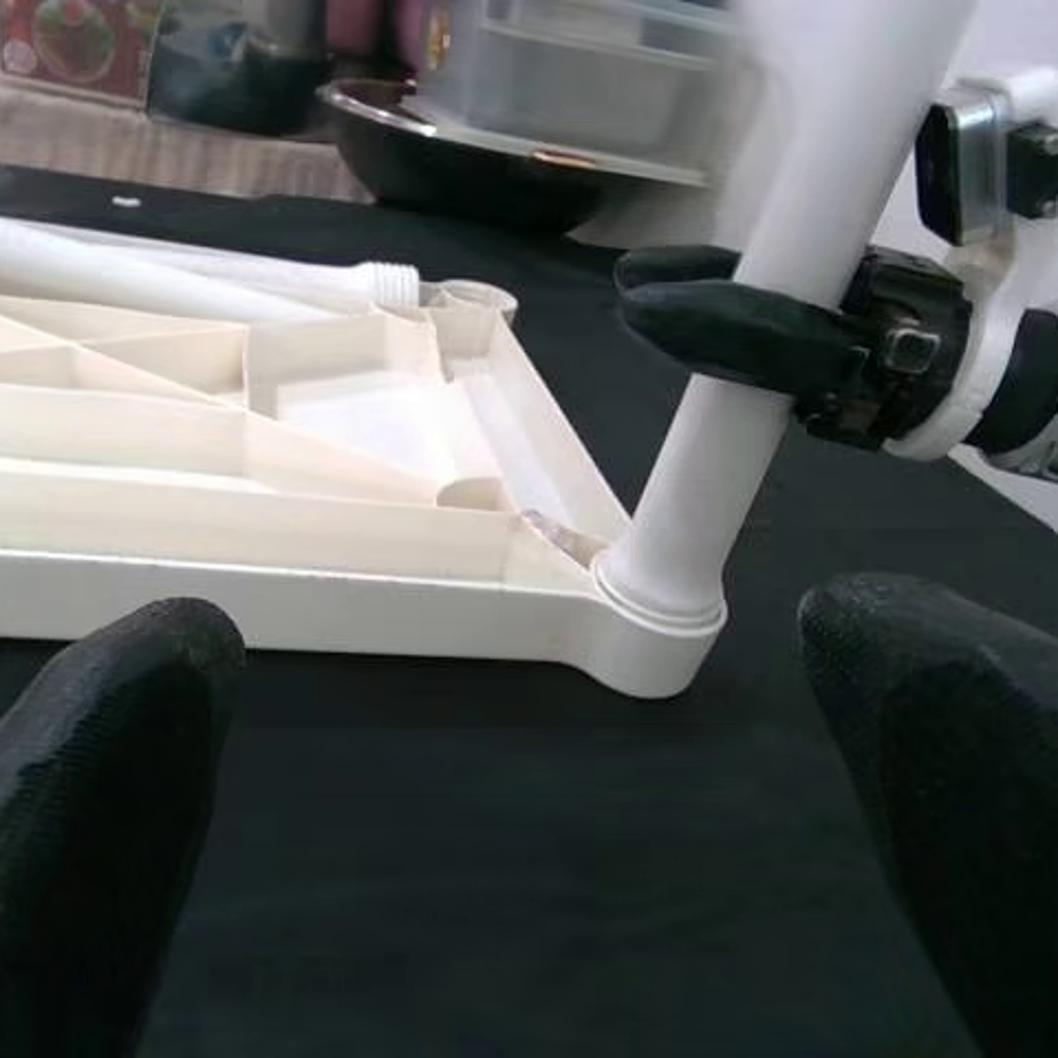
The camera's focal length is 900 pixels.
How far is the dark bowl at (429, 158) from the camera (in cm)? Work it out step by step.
True span ≈ 25.4 cm
Opposite edges: (333, 117), (580, 224)
Apparent span = √((580 − 333)² + (224 − 117)²) = 269 px
Depth = focal length × true span ÷ apparent span = 900 × 25.4 ÷ 269 = 85.0 cm
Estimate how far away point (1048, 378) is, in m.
0.266
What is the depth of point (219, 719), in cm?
9.2
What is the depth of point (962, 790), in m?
0.072
